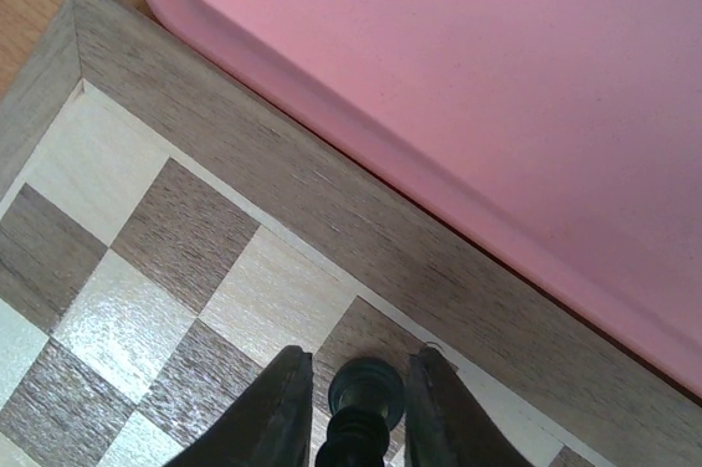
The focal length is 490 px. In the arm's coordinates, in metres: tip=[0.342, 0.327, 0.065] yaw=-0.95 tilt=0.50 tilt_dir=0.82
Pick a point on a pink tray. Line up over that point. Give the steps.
Pink tray: at (538, 67)
Where the gripper would land: (375, 342)
Offset right in the picture ≈ 0.045 m
Offset up in the picture ≈ 0.075 m
Picture right, in the arm's axes = (cos(yaw), sin(yaw)) = (cos(-0.95), sin(-0.95)) = (0.582, -0.813)
Picture up, in the arm's axes = (-sin(yaw), cos(yaw)) = (0.813, 0.582)
Move = offset right × picture right + offset up × picture up = 0.045 × (0.582, -0.813) + 0.075 × (0.813, 0.582) = (0.087, 0.007) m
New position = tip + move = (0.342, 0.327) + (0.087, 0.007) = (0.429, 0.334) m
Length of the move = √(0.087² + 0.007²) = 0.087 m
Lined up to begin with (within 0.02 m)? 0.087 ≥ 0.02, so no
